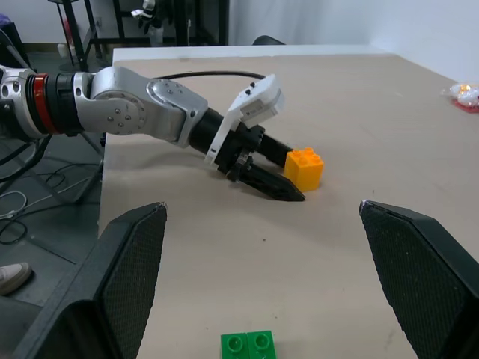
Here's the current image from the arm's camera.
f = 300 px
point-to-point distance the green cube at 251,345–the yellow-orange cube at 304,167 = 8 inches
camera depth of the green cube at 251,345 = 7 inches
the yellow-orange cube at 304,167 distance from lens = 13 inches
